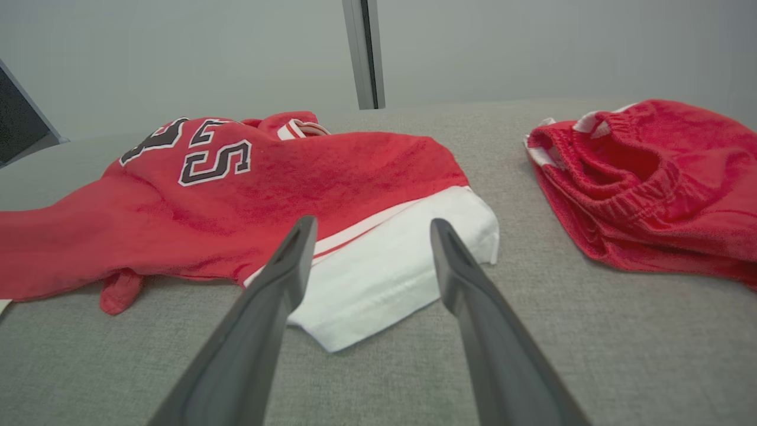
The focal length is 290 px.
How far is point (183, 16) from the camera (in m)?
0.61
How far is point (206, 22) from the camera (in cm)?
61.4
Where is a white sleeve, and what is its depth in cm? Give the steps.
Location: (403, 284)
Edges: (297, 326), (492, 211)
Size in the image = sqrt((492 - 297)**2 + (326 - 211)**2) = 226 px
Physical size ~ 12.7 cm
Depth = focal length * physical size / size in the image = 290 * 12.7 / 226 = 16.3 cm
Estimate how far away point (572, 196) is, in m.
0.18
